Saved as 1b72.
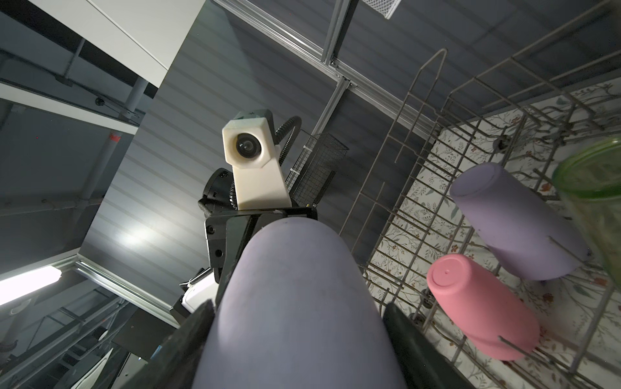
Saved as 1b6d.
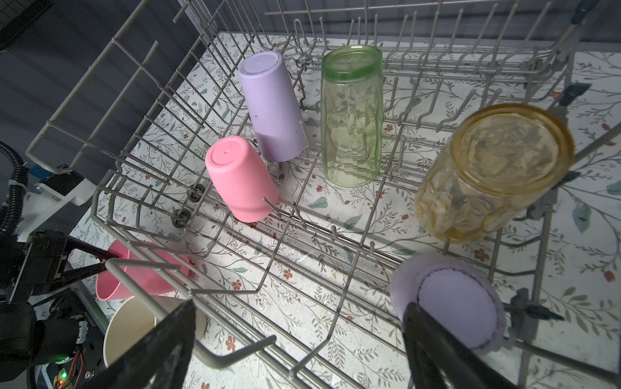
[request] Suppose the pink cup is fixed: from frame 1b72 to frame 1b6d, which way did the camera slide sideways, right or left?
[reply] right
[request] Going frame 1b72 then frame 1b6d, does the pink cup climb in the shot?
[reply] yes
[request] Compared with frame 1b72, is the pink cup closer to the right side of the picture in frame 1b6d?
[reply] no
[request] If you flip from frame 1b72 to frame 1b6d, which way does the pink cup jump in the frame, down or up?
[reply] up
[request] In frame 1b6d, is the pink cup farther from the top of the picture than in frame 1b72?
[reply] no
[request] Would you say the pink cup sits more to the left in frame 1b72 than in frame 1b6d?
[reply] no
